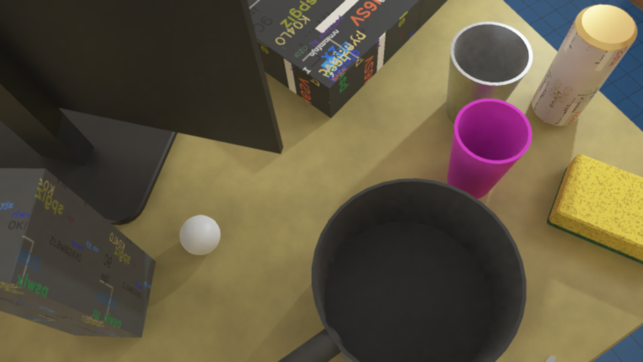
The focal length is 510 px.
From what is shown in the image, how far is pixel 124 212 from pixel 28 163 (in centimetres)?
13.5

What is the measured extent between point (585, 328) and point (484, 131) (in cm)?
20.6

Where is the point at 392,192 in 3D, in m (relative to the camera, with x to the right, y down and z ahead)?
(0.065, 0.011, 0.462)

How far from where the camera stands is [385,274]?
0.50m

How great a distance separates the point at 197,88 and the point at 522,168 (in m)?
0.35

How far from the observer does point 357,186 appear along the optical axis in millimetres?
550

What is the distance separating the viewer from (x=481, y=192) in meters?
0.51

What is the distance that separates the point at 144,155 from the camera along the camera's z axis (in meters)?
0.57

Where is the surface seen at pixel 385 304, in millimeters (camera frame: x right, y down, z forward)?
(62, 118, 490)

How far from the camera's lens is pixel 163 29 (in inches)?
13.75

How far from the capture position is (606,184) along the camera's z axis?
0.50 m

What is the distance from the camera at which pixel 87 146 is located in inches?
22.25

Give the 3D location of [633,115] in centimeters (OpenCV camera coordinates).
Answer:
(81.3, -17.1, 133.2)

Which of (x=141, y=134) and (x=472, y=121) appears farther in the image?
(x=141, y=134)

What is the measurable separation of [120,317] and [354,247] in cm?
22.6

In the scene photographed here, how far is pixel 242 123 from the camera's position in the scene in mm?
439

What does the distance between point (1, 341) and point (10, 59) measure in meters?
0.27

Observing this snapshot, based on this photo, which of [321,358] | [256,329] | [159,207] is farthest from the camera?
[159,207]

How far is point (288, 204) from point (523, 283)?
0.813 ft

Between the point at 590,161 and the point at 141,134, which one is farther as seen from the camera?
the point at 141,134

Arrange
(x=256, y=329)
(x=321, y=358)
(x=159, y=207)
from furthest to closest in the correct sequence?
(x=159, y=207)
(x=256, y=329)
(x=321, y=358)

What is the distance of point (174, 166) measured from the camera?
57.2 centimetres
